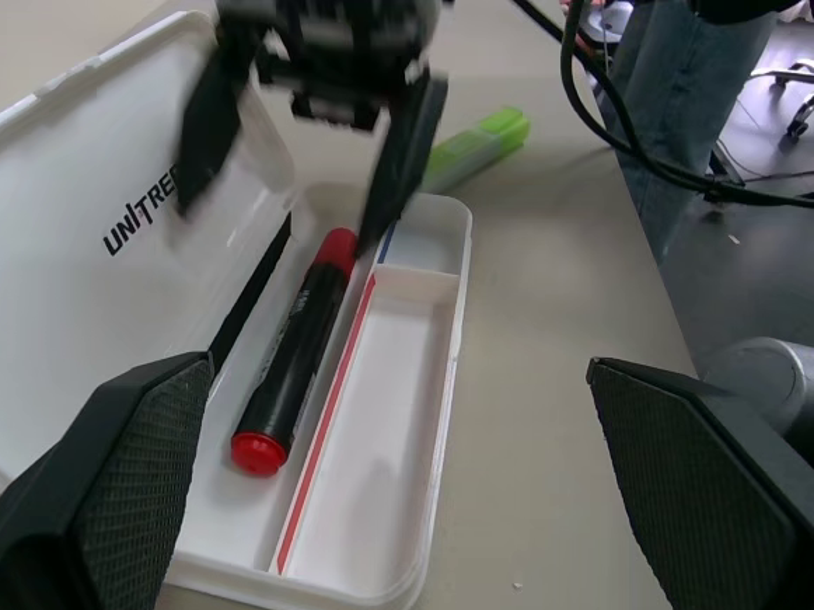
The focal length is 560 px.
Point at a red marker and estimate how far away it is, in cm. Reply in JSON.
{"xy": [264, 435], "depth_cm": 17.1}
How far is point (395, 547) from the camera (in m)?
0.165
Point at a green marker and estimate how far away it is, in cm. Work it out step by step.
Position in the image: (464, 154)
Edge pixels: (461, 132), (482, 169)
Size in pixels = √((482 − 461)² + (169 − 132)²) = 43 px
Real size ≈ 2.5 cm
Depth = focal length × real size / size in pixels = 560 × 2.5 / 43 = 32.6 cm
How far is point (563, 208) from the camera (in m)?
0.294
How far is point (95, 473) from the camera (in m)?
0.062
